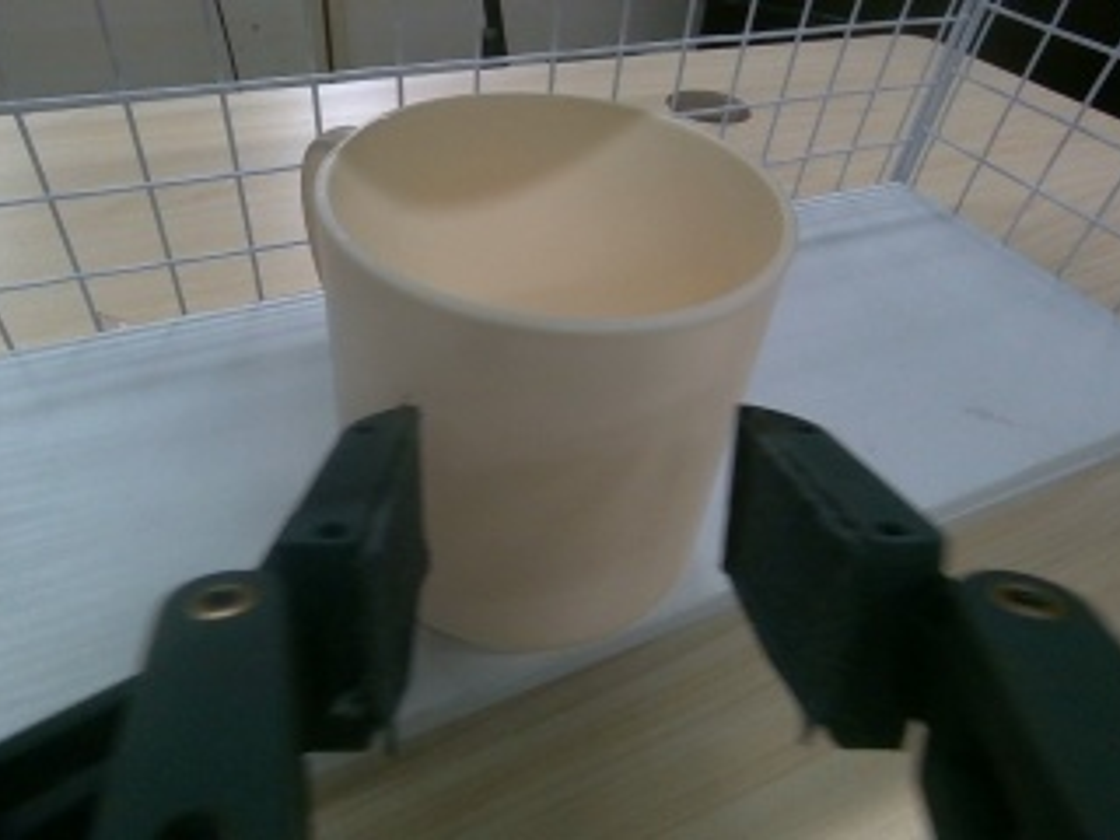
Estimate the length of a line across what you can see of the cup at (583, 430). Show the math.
True span ≈ 11.7 cm
Edge pixels: (533, 95), (614, 632)
Span in pixels = √((614 - 533)² + (632 - 95)²) = 543 px
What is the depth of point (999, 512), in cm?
22.8
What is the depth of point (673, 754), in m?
0.170
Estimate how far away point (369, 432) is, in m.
0.093
